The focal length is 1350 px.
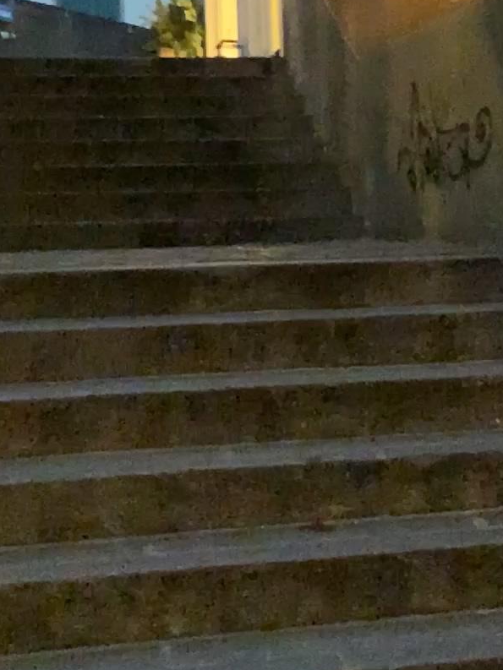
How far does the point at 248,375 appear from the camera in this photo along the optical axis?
3884 mm

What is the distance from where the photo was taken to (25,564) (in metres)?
3.20

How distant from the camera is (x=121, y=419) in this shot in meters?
3.66

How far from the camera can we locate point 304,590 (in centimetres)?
320

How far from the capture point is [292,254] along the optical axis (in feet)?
15.0

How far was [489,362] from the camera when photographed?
13.2 ft

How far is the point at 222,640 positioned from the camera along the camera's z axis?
304cm

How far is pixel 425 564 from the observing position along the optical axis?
3293 mm

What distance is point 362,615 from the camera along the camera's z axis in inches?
124
